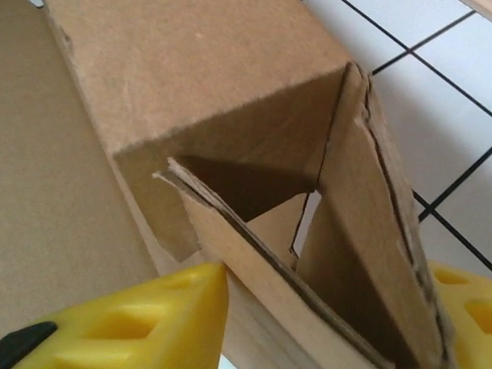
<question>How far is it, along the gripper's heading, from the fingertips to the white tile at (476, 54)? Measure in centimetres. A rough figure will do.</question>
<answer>The white tile at (476, 54) is 26 cm ahead.</answer>
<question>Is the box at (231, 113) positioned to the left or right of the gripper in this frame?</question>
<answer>Pretty sure it's left.</answer>
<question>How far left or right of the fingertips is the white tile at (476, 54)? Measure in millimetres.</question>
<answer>Roughly 141 mm to the right for the white tile at (476, 54).</answer>
